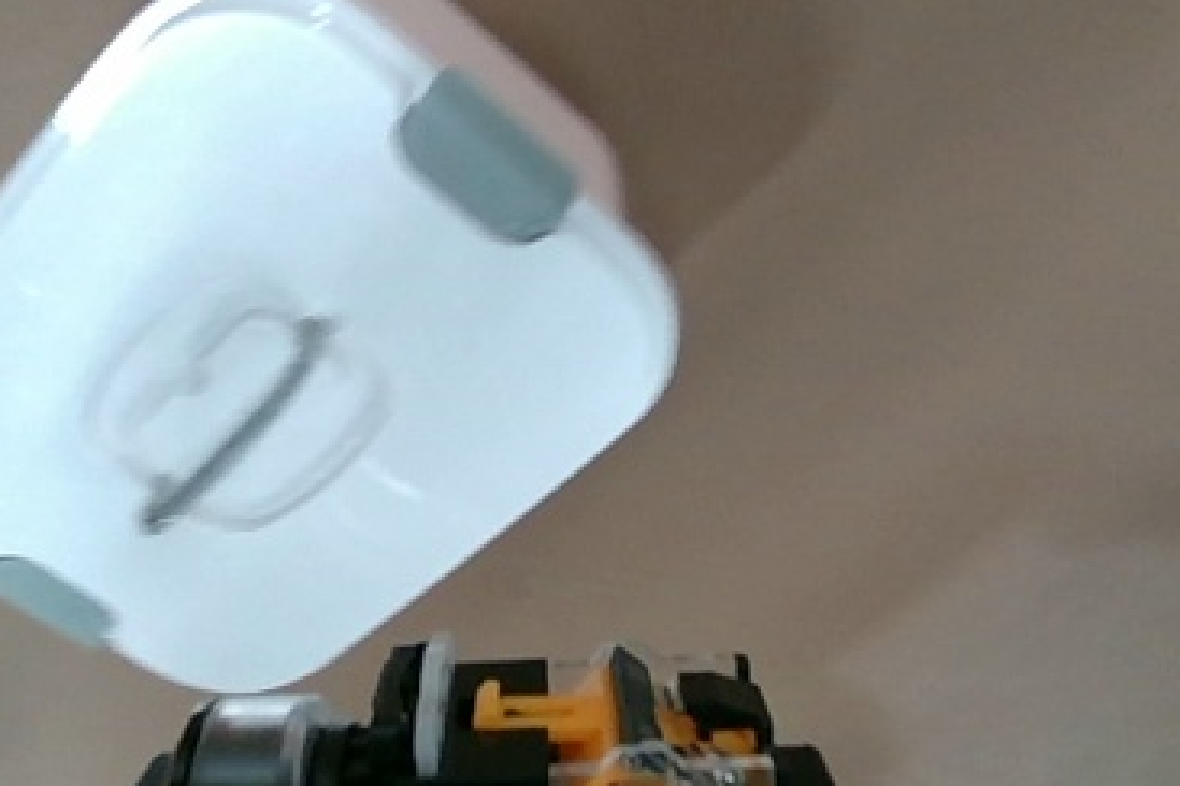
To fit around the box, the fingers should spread 23.6 cm.
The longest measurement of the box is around 33.2 cm.
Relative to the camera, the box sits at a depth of 46.7 cm.
